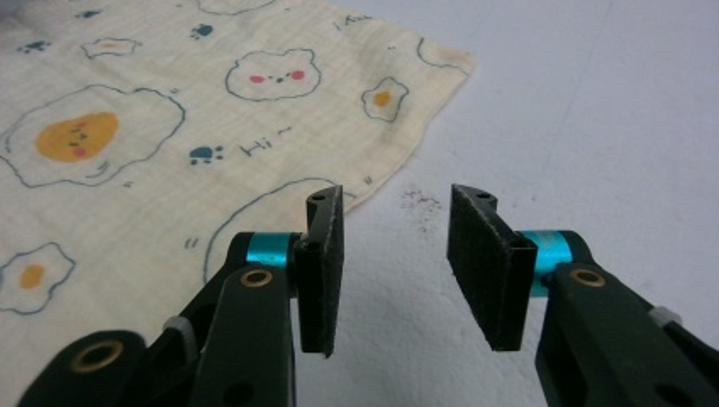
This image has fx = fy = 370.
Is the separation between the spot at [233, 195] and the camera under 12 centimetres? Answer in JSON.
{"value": false}
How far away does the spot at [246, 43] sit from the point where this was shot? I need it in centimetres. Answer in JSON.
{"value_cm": 23.8}
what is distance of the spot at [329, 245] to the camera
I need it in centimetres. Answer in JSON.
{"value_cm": 7.9}
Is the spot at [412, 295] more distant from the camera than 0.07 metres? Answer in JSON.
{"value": true}
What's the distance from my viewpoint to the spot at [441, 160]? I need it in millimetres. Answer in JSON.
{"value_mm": 179}
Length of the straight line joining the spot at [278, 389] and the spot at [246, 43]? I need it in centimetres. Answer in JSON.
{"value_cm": 23.9}
